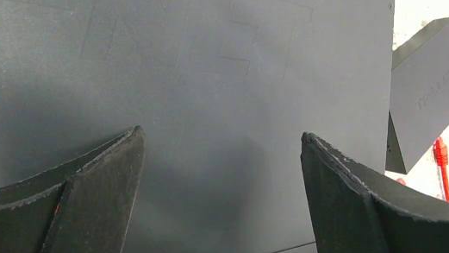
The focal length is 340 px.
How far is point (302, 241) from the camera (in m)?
0.214
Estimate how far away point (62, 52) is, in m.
0.134
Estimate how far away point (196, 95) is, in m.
0.169
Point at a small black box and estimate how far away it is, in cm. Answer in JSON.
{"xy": [430, 78], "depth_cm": 33.3}
